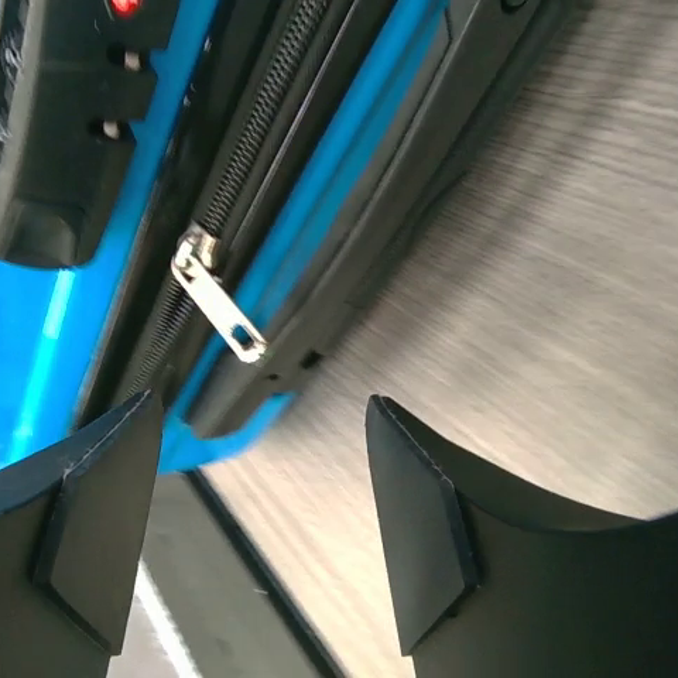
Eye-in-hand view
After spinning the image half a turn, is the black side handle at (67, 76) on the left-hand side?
no
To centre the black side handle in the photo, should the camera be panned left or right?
left
